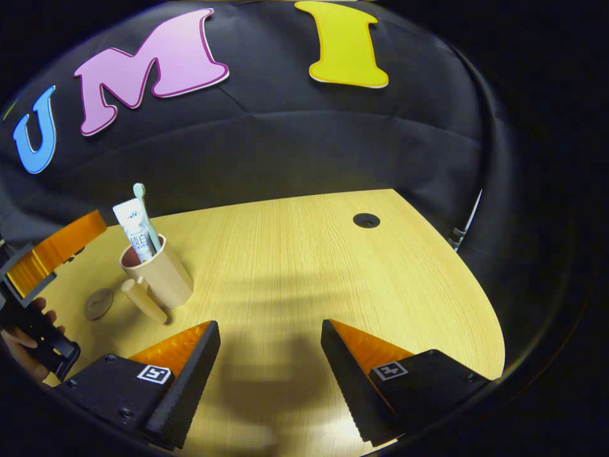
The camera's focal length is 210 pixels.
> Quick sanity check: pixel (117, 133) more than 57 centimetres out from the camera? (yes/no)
no
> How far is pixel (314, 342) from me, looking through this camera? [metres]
0.192 metres
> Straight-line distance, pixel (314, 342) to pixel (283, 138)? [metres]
0.390 metres
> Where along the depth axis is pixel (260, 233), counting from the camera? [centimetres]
37.7 centimetres
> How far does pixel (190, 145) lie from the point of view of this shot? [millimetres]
335 millimetres
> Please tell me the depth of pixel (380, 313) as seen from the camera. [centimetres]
21.8 centimetres
